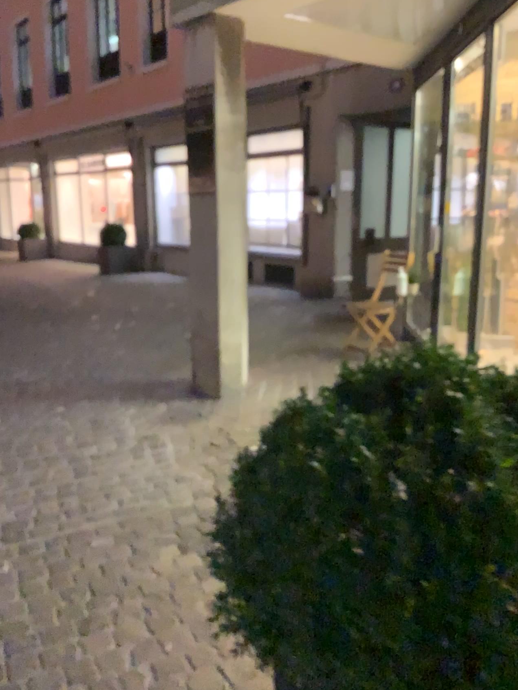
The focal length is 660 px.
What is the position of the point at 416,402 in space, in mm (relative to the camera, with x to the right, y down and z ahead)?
(272, 98, 1138)

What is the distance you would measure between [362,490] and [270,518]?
190 millimetres

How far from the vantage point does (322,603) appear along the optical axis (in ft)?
3.20

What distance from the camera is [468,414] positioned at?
1036 millimetres

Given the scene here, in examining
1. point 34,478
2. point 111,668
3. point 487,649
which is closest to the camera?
point 487,649

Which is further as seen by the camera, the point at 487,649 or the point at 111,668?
the point at 111,668

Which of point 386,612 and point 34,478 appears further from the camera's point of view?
point 34,478

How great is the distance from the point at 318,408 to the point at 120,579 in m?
1.44

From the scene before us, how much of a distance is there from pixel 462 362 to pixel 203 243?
3217 millimetres

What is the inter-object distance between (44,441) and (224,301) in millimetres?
1409

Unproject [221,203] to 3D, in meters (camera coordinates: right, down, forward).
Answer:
(-0.24, -0.90, 4.18)

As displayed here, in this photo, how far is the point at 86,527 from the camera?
2.69 metres

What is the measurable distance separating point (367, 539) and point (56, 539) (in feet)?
6.47

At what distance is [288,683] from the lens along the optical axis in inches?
41.3

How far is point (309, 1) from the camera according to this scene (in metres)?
3.66

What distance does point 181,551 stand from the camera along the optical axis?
2.48m

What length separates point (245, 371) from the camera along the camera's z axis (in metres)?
4.70

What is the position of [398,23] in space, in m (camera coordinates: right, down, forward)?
(0.88, -2.03, 4.11)

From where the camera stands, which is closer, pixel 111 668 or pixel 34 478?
pixel 111 668

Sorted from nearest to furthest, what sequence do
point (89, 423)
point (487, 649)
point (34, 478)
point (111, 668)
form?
1. point (487, 649)
2. point (111, 668)
3. point (34, 478)
4. point (89, 423)

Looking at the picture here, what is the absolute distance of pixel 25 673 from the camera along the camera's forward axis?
74.4 inches

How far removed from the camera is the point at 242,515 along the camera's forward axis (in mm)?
1232

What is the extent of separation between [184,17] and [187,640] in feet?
12.1
